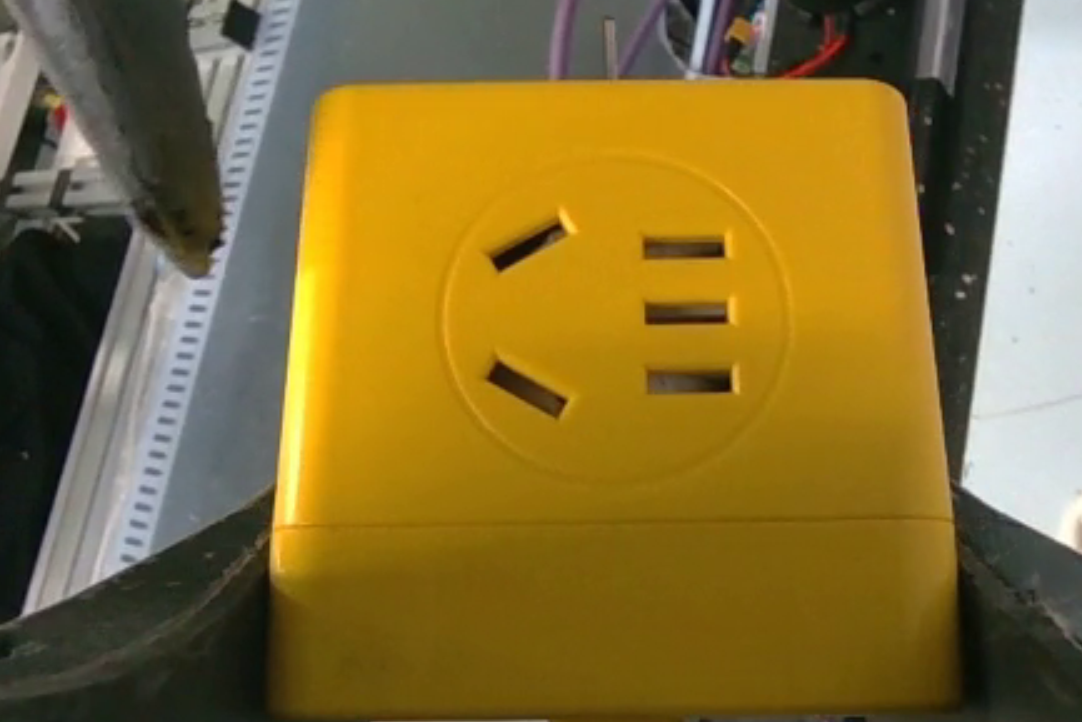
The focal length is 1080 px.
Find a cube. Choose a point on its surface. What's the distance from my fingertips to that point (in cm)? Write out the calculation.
Where the fingertips would meet: at (620, 442), depth ≈ 14.9 cm
Cube: at (618, 390), depth ≈ 9.2 cm
Ahead = object depth - fingertip depth = 9.2 - 14.9 = -5.7 cm
Right of the fingertips ≈ 0.0 cm
Down from the fingertips ≈ -1.1 cm
Straight-line distance = sqrt(ahead^2 + right^2 + down^2) = sqrt((-5.7)^2 + 0.0^2 + (-1.1)^2) = 5.8 cm
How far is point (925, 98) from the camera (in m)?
0.459
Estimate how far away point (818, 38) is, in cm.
49.2
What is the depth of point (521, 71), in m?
0.606
